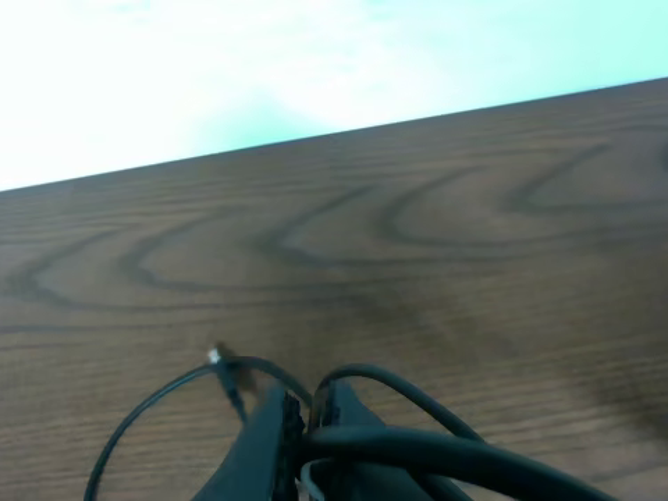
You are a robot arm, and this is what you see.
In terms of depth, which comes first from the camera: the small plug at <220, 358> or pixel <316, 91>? The small plug at <220, 358>
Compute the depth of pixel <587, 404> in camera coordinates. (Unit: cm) Around 28.7cm
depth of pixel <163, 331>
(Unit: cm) Around 31.6cm
